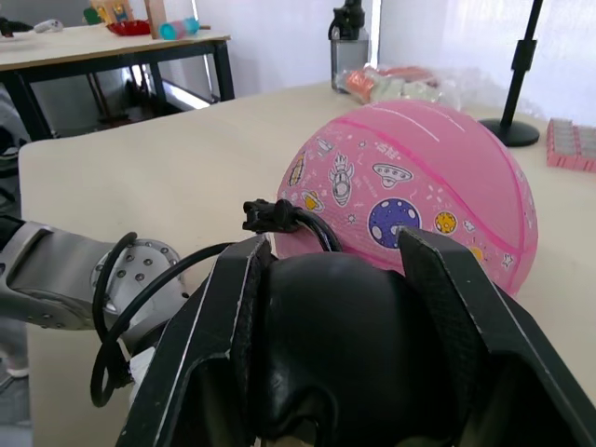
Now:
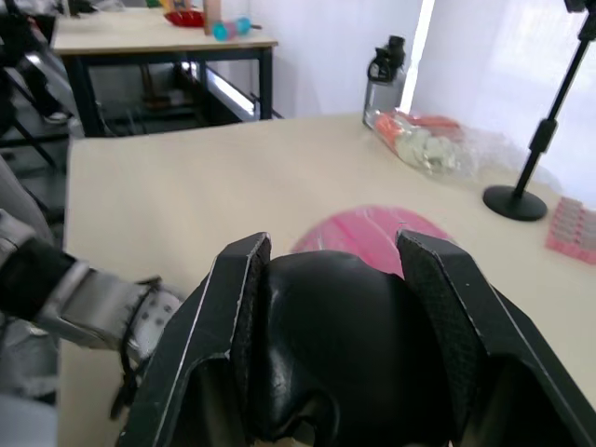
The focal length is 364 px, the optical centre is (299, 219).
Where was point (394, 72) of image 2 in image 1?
[356, 32]
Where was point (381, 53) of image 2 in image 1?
[340, 13]
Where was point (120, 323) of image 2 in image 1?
[90, 286]
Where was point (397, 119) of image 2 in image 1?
[368, 73]
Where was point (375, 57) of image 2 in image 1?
[334, 18]
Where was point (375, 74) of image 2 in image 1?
[337, 37]
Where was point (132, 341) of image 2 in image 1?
[109, 305]
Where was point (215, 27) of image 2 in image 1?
[162, 28]
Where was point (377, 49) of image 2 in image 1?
[335, 11]
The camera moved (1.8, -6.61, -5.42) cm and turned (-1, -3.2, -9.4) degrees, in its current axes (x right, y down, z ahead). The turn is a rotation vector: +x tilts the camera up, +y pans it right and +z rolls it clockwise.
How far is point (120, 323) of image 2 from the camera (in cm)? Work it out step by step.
Same point in image 1: (90, 286)
Lens distortion: small
With the camera's turn undone = (90, 286) rotated by (1, 3.2, 9.4) degrees = (109, 245)
Parallax in y = 245 - 323 = -78 px
Pixels from centre = 245 - 219 = 26 px
Depth = (focal length * move down - pixels from centre * move ahead) / parallax = (364 * (-6.61) - 26 * (-5.42)) / (-78) = (-2406.04 - (-140.92)) / (-78) = -2265.12 / (-78) = 29.0 cm
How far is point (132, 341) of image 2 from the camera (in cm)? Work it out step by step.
Same point in image 1: (109, 305)
Lens distortion: small
With the camera's turn undone = (109, 305) rotated by (1, 3.2, 9.4) degrees = (124, 267)
Parallax in y = 267 - 341 = -74 px
Pixels from centre = 267 - 219 = 48 px
Depth = (focal length * move down - pixels from centre * move ahead) / parallax = (364 * (-6.61) - 48 * (-5.42)) / (-74) = (-2406.04 - (-260.16)) / (-74) = -2145.88 / (-74) = 29.0 cm
